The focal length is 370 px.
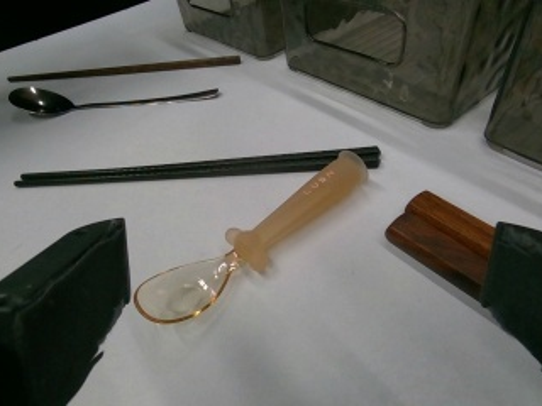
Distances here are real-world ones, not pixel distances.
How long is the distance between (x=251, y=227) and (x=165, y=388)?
3.27 inches

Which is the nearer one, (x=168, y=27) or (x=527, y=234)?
(x=527, y=234)

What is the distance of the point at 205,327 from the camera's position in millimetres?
156

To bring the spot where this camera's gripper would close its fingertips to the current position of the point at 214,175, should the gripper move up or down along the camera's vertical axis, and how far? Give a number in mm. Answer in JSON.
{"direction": "up", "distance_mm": 23}

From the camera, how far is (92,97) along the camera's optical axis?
0.330 meters

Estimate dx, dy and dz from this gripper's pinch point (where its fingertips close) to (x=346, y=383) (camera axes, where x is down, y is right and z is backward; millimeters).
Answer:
(58, 19, -20)

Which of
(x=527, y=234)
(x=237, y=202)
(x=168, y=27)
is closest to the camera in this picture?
(x=527, y=234)

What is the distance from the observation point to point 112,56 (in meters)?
0.393

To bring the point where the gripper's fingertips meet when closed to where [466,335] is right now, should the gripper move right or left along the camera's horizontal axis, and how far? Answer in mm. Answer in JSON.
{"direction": "right", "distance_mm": 65}

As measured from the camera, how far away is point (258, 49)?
322 mm

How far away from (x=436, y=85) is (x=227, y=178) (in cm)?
13.1

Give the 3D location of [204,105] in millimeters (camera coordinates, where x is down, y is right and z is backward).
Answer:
(-76, -52, -287)

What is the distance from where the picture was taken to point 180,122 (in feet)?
0.902

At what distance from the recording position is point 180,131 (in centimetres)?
26.6

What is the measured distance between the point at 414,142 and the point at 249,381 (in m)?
0.159

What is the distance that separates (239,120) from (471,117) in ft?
0.492

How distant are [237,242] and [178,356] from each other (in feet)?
0.183

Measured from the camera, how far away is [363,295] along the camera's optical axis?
0.155 m

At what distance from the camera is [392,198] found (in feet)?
0.623

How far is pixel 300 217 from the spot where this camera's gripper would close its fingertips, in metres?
0.070

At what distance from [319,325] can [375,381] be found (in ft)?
0.094

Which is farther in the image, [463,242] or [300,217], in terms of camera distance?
[300,217]

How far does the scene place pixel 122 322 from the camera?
163 millimetres

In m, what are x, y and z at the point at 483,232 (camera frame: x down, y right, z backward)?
(0.012, 0.089, -0.154)

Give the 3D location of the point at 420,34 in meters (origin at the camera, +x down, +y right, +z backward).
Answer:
(-0.092, 0.082, -0.200)

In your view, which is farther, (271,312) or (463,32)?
(463,32)

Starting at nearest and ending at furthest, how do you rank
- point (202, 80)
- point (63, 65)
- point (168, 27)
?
point (202, 80)
point (63, 65)
point (168, 27)
